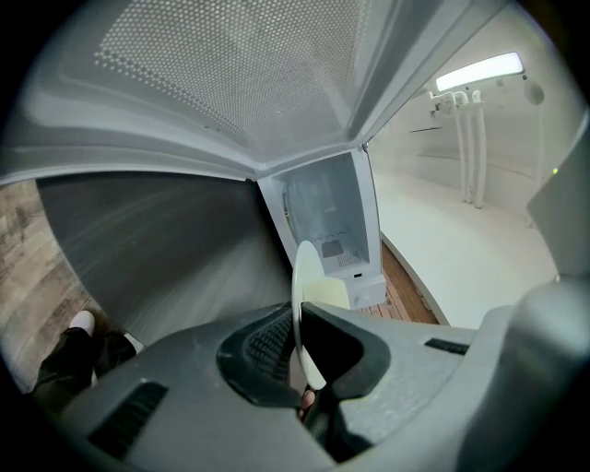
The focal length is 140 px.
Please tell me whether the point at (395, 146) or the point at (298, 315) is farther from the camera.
point at (395, 146)
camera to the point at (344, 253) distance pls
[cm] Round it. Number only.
43
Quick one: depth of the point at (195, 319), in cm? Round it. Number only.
11
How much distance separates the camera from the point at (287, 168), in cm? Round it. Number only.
27
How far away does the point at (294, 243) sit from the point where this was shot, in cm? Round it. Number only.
35
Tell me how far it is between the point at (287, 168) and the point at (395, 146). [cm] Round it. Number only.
385
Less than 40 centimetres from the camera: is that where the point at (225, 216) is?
yes
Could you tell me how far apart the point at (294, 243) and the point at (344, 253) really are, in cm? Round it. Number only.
18
